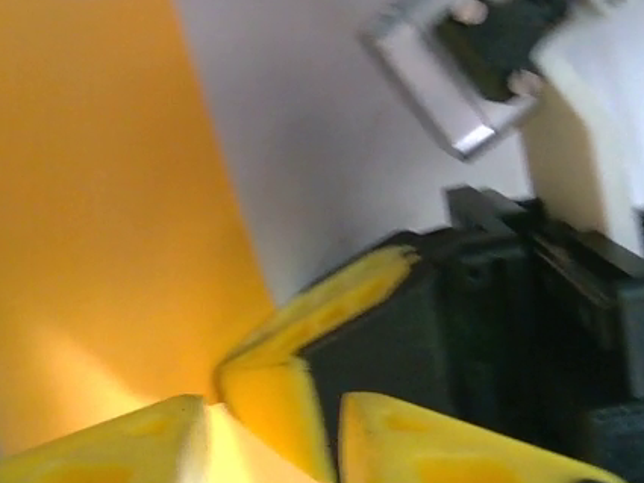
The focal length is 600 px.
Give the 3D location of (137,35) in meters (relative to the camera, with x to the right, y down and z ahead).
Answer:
(-0.050, -0.055, 0.153)

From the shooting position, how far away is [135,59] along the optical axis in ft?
0.50

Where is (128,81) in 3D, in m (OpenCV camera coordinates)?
(-0.051, -0.042, 0.151)

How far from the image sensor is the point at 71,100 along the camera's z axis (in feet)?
0.46

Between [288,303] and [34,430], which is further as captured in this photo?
[288,303]

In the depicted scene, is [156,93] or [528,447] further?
[156,93]

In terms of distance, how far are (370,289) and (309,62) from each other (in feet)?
0.28

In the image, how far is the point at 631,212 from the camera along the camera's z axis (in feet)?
0.44

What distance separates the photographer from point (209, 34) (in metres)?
0.17

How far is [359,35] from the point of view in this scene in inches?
8.42

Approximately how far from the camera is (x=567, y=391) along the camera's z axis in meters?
0.12

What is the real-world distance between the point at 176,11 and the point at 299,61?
0.154ft

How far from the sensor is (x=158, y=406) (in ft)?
0.28

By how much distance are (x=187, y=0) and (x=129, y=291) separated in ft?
0.27

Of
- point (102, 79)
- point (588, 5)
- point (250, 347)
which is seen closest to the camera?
point (588, 5)

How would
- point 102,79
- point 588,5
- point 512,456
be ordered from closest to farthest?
1. point 512,456
2. point 588,5
3. point 102,79

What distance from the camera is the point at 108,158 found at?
148 mm

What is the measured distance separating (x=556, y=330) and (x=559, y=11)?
6.9 centimetres

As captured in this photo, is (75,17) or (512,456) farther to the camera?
(75,17)

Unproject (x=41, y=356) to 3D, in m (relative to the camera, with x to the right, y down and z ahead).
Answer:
(-0.067, 0.027, 0.137)

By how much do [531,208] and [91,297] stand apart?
11.7 centimetres

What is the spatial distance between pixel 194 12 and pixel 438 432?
0.443 feet

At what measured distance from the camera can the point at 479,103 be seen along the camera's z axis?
0.14 m
